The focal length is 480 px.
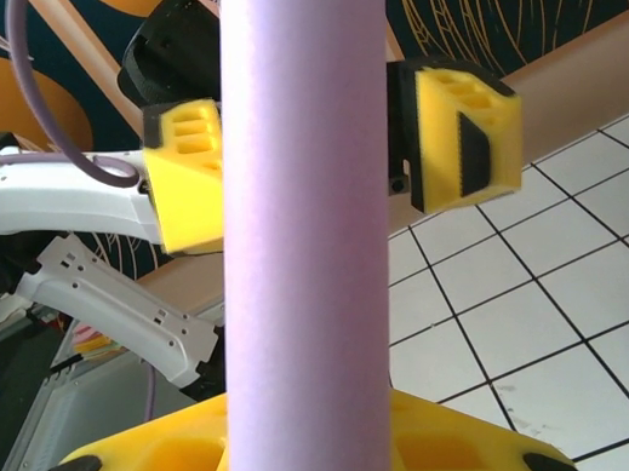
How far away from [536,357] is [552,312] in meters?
0.057

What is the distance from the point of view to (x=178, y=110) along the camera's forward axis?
0.170 meters

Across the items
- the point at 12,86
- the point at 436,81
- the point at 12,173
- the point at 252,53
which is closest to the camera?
the point at 252,53

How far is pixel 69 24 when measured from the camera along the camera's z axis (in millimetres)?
632

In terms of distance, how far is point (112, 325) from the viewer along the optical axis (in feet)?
1.488

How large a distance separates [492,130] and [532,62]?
2.151ft

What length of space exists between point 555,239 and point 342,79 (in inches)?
24.09

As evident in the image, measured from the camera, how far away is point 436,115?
17.8 cm

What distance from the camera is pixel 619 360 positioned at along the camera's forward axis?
448 millimetres

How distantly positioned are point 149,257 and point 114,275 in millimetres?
362

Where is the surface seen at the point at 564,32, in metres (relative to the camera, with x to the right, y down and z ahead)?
(0.359, -0.293, 0.691)

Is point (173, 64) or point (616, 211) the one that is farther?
point (616, 211)

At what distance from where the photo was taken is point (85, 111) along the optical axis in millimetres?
693

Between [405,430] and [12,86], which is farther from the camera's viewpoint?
[12,86]

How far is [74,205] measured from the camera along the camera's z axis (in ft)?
1.150

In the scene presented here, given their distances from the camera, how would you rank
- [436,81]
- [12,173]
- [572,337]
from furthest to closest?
[572,337] > [12,173] > [436,81]

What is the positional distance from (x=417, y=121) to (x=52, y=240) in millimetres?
382

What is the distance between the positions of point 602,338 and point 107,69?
69.3 cm

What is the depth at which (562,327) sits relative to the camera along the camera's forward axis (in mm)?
498

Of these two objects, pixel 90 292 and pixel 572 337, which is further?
pixel 572 337

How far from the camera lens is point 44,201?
356 millimetres

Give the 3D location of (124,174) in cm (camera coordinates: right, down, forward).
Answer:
(-13.7, -4.4, 33.9)

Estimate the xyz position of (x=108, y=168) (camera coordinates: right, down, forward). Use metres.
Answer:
(-0.152, -0.049, 0.347)
